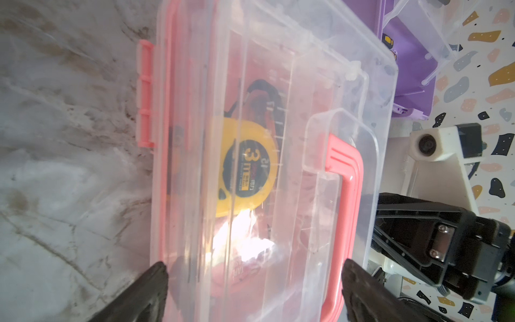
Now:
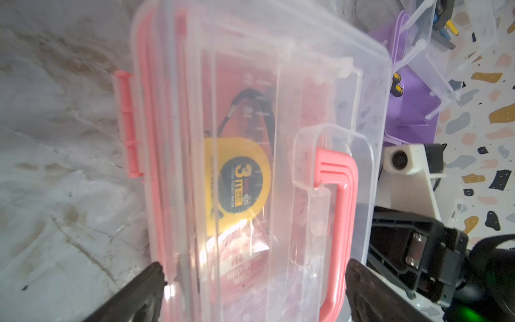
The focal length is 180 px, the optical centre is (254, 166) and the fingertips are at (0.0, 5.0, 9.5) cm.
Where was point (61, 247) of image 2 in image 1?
[10, 239]
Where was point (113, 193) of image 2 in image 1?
[68, 175]
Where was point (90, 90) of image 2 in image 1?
[22, 52]
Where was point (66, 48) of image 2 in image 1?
out of view
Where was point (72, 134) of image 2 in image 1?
[6, 106]
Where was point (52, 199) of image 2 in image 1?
out of view
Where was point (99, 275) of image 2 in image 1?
[63, 269]
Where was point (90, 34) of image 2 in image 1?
out of view
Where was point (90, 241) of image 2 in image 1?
[46, 232]
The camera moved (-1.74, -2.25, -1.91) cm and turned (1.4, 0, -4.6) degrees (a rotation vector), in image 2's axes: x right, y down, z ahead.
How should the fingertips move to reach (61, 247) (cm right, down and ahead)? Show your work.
In image 1: (10, 239)
Lens distortion: small
Without the rotation = (10, 239) rotated by (-1.4, 0, 4.6) degrees = (3, 224)
Disparity in x = 3 - 61 = -58 px
Pixels from centre = 3 - 254 = -251 px
Depth = (focal length * move right - pixels from centre * move ahead) / disparity = (180 * (-1.74) - (-251) * (-1.91)) / (-58) = (-313.2 - 479.41) / (-58) = -792.61 / (-58) = 13.7 cm
Right of the camera: about -14.7 cm
Down from the camera: about 5.7 cm
Offset = (right, down, depth) - fingertips = (-14.7, 5.7, 13.7) - (0.0, 5.0, 9.5) = (-14.7, 0.7, 4.2) cm
Between the fingers? no
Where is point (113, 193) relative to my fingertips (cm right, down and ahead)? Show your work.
In image 1: (68, 175)
Lens distortion: small
Without the rotation = (68, 175) rotated by (-1.4, 0, 4.6) degrees = (68, 164)
Disparity in x = 68 - 113 = -45 px
Pixels from centre = 68 - 254 = -186 px
Depth = (focal length * move right - pixels from centre * move ahead) / disparity = (180 * (-1.74) - (-186) * (-1.91)) / (-45) = (-313.2 - 355.26) / (-45) = -668.46 / (-45) = 14.9 cm
Right of the camera = (x - centre x) * depth / focal length = (113 - 254) * 14.9 / 180 = -11.7 cm
Down from the camera = (y - centre y) * depth / focal length = (193 - 166) * 14.9 / 180 = 2.2 cm
Offset = (right, down, depth) - fingertips = (-11.7, 2.2, 14.9) - (0.0, 5.0, 9.5) = (-11.7, -2.8, 5.4) cm
Between the fingers? no
